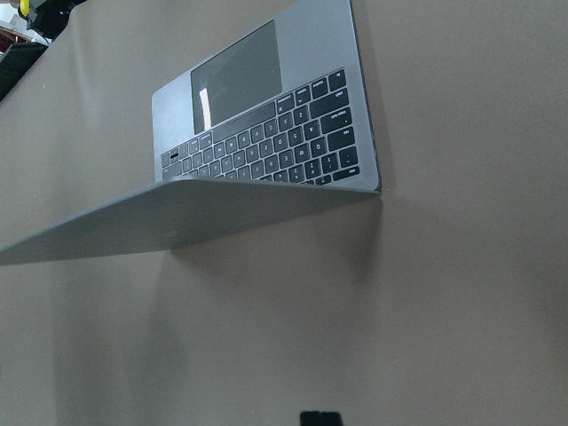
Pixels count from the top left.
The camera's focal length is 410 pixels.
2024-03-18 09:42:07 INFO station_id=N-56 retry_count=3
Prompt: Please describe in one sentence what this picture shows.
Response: The picture shows an open grey laptop with dark keys resting on a plain brownish-grey surface, with some partly visible dark objects in the upper left corner.

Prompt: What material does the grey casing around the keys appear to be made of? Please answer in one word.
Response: Metal

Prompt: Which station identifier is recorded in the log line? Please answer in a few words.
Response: Station N-56

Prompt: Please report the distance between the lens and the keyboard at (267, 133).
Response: 420 mm.

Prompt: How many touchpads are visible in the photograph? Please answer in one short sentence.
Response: There is one touchpad visible.

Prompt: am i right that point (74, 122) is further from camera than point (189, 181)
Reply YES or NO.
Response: YES.

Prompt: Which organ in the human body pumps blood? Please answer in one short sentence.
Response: The heart pumps blood through the human body.

